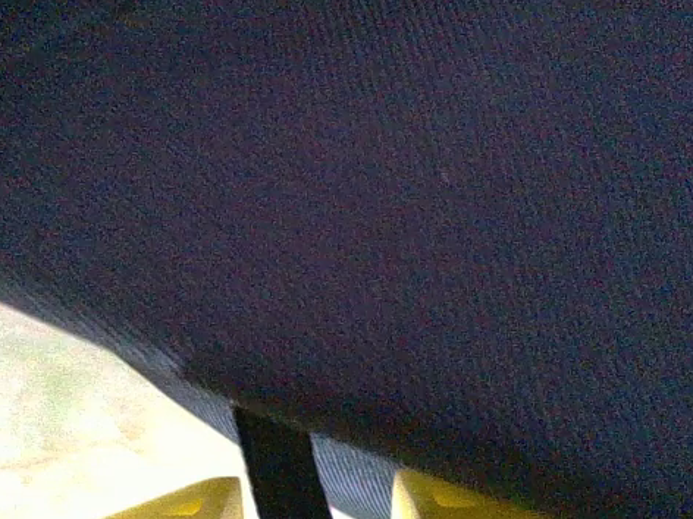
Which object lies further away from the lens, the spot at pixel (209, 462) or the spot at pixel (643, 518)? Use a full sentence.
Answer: Of the spot at pixel (209, 462) and the spot at pixel (643, 518), the more distant from the viewpoint is the spot at pixel (209, 462).
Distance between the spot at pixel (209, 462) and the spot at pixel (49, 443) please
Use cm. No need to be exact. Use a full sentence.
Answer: distance from the spot at pixel (209, 462) to the spot at pixel (49, 443) is roughly 4 cm
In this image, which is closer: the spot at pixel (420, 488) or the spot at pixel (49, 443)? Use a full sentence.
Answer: Between the spot at pixel (420, 488) and the spot at pixel (49, 443), the one closer to the camera is the spot at pixel (420, 488).
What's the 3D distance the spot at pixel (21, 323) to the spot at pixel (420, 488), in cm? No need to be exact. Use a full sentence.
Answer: A straight line from the spot at pixel (21, 323) to the spot at pixel (420, 488) would be 12 cm long.
